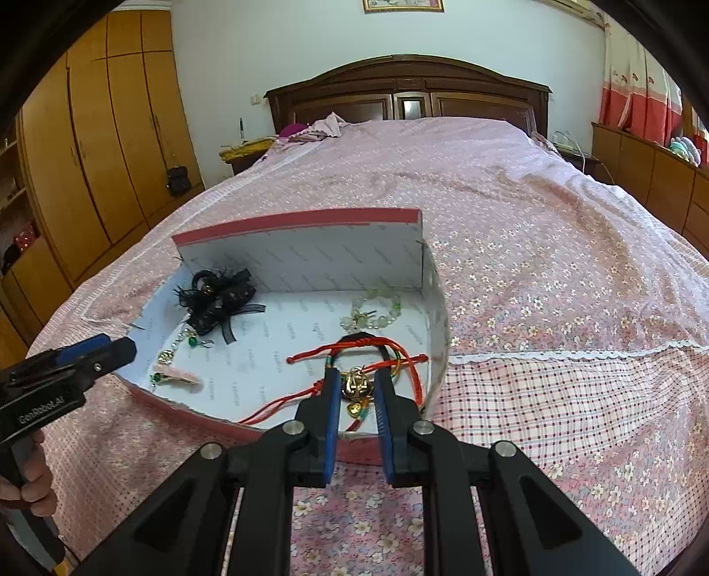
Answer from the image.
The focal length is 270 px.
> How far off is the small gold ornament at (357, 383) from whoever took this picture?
176 millimetres
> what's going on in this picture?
a gripper is reaching toward an open box of bracelets and hair accessories that sits on a bed with a floral cover.
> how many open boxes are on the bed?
just one
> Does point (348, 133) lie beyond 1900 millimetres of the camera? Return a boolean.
false
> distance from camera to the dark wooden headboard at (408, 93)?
1373 millimetres
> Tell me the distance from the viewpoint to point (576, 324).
177 millimetres
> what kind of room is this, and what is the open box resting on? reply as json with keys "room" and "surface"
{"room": "bedroom", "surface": "bed with a pink floral cover"}
